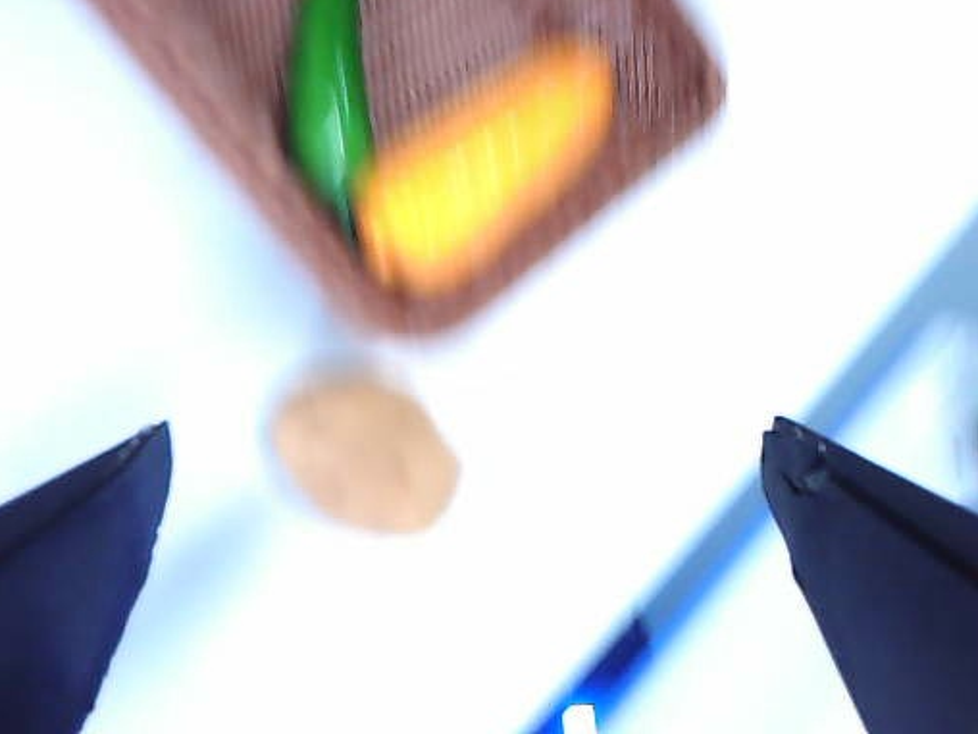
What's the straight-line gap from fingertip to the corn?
0.241 meters
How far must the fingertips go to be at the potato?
0.266 meters
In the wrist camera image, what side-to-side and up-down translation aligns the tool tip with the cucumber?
0.057 meters to the left; 0.027 meters up
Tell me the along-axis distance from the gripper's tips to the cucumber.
0.256 meters
